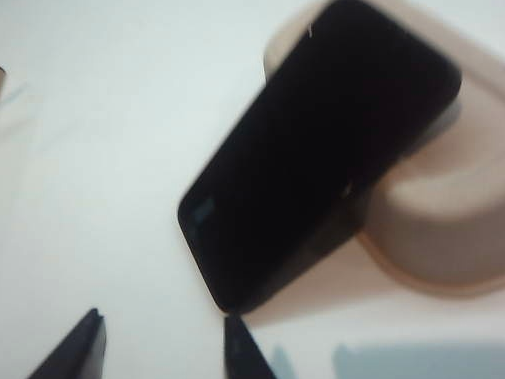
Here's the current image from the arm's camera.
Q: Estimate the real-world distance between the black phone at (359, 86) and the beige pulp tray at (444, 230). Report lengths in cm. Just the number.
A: 7
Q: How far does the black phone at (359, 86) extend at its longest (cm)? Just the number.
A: 16
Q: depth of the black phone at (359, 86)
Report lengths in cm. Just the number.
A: 19
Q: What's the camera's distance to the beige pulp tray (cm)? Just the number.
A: 18
